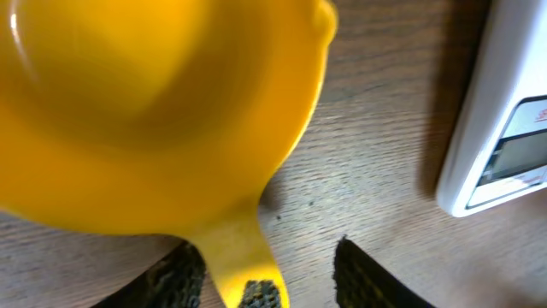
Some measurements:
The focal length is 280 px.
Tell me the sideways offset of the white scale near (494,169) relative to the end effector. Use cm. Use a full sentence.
To be in line with the white scale near (494,169), the fingertips should slide 10.1 centimetres to the right.
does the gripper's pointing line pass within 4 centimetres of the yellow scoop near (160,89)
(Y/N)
N
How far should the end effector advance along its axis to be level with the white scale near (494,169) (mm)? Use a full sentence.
In the pointing direction, the distance still to close between the jaws and the white scale near (494,169) is 39 millimetres.
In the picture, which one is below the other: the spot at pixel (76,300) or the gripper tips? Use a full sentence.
The spot at pixel (76,300) appears below the gripper tips in the picture.
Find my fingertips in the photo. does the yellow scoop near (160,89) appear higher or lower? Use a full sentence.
In the photo, the yellow scoop near (160,89) appears higher than the fingertips.
